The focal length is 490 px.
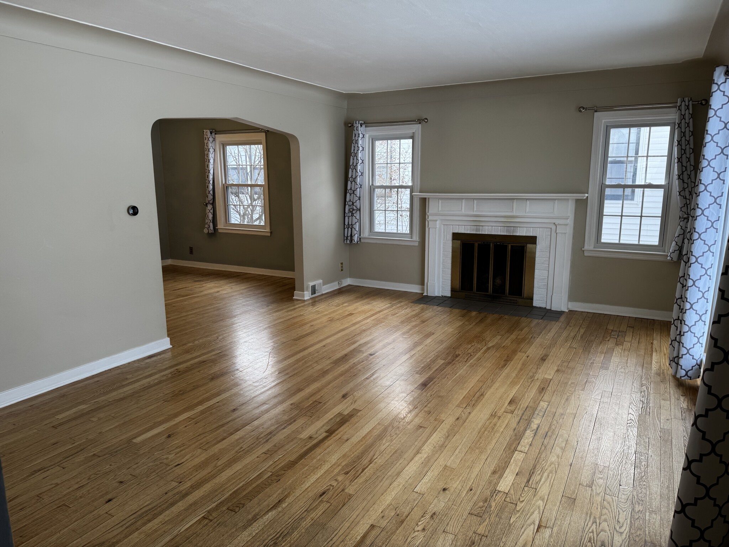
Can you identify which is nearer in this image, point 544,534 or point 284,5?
point 544,534

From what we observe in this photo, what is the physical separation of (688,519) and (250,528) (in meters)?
1.68

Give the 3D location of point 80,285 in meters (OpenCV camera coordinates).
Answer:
(-2.16, 0.09, 3.75)

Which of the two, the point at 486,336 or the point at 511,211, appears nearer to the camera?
the point at 486,336

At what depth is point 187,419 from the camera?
3.15 m

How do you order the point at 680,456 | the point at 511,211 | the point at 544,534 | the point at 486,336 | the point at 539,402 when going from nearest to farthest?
the point at 544,534 → the point at 680,456 → the point at 539,402 → the point at 486,336 → the point at 511,211

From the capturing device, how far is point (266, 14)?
3.24m

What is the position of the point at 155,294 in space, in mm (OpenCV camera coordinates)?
(-1838, 186, 4336)

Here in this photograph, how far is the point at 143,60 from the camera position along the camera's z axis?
4.01 metres

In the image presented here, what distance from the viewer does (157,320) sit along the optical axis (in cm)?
439

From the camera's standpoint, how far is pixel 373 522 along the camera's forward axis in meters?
2.19

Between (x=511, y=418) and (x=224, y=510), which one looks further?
(x=511, y=418)

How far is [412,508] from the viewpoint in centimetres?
229

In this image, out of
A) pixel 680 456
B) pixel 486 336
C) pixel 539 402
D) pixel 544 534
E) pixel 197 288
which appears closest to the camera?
pixel 544 534

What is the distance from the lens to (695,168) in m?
4.82

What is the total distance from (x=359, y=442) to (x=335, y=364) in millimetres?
1252

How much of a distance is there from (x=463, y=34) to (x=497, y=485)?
10.3 ft

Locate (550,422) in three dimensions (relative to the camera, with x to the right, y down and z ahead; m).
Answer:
(1.16, 0.93, 3.08)

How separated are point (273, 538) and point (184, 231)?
24.0 ft

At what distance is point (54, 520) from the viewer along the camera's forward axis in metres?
2.21

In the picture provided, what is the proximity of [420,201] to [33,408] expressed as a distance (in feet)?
15.3

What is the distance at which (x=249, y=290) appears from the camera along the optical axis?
688 centimetres

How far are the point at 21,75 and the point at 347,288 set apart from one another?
4.43 meters
